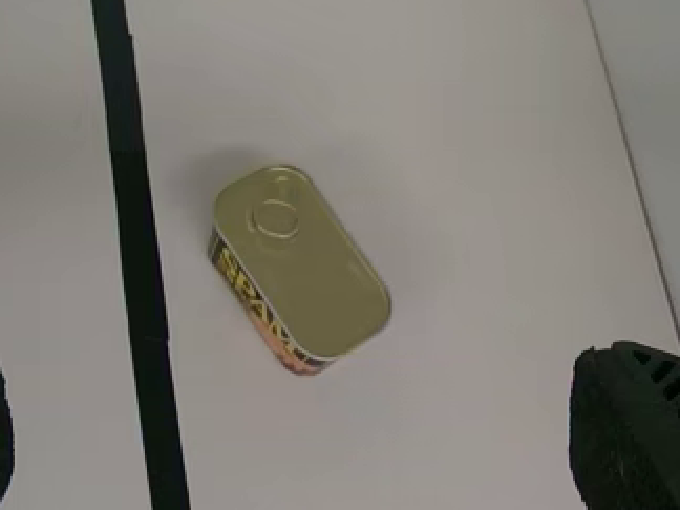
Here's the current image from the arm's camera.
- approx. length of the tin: 0.101 meters.
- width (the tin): 0.063 meters.
